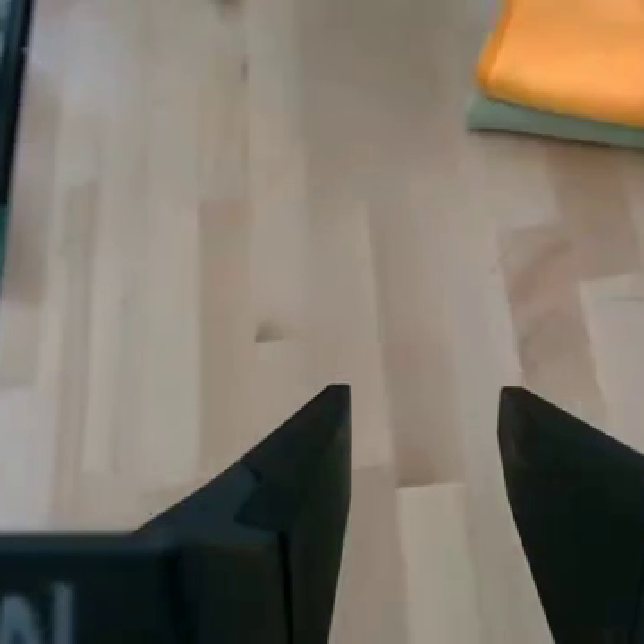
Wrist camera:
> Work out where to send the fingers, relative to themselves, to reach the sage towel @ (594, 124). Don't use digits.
One hundred forty-one millimetres to the right / forty-one millimetres up / three hundred forty-seven millimetres forward.
